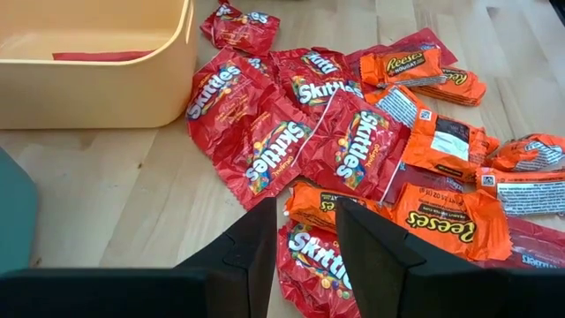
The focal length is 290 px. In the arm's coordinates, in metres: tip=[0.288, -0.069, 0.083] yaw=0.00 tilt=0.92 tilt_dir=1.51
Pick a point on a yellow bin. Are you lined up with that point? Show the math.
Yellow bin: at (59, 94)
Going straight down, the gripper lands at: (291, 263)
Error right in the picture ≈ -0.151 m
Error up in the picture ≈ 0.091 m
Picture right, in the arm's axes = (cos(yaw), sin(yaw)) = (cos(0.00), sin(0.00)) = (1.000, 0.000)
Picture up, in the arm's axes = (-sin(yaw), cos(yaw)) = (0.000, 1.000)
Move = error right × picture right + error up × picture up = -0.151 × (1.000, 0.000) + 0.091 × (0.000, 1.000) = (-0.151, 0.091) m
Goal = tip + move = (0.288, -0.069) + (-0.151, 0.091) = (0.137, 0.022) m
Length of the move = √((-0.151)² + 0.091²) = 0.176 m
Lined up (within 0.02 m)? 0.176 ≥ 0.02, so no
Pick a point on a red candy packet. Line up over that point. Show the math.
Red candy packet: at (238, 30)
Going straight down, the gripper lands at: (291, 263)
Error right in the picture ≈ -0.051 m
Error up in the picture ≈ 0.222 m
Picture right, in the arm's axes = (cos(yaw), sin(yaw)) = (cos(0.00), sin(0.00)) = (1.000, 0.000)
Picture up, in the arm's axes = (-sin(yaw), cos(yaw)) = (0.000, 1.000)
Move = error right × picture right + error up × picture up = -0.051 × (1.000, 0.000) + 0.222 × (0.000, 1.000) = (-0.051, 0.222) m
Goal = tip + move = (0.288, -0.069) + (-0.051, 0.222) = (0.237, 0.153) m
Length of the move = √((-0.051)² + 0.222²) = 0.228 m
Lined up already (within 0.02 m)? 0.228 ≥ 0.02, so no
